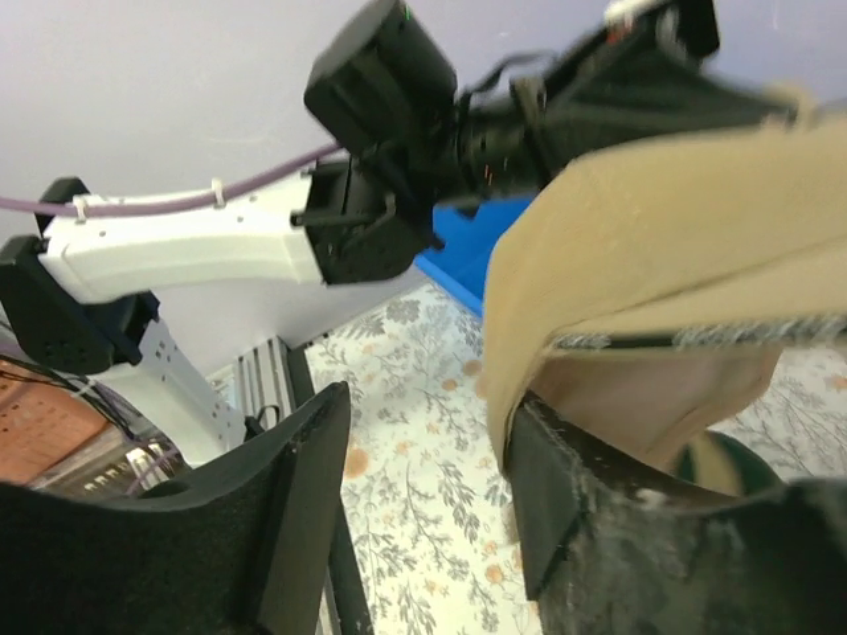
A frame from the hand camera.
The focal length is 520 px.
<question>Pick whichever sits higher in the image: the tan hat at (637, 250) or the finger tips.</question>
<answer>the tan hat at (637, 250)</answer>
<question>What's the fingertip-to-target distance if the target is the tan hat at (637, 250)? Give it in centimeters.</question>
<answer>7.0 cm</answer>
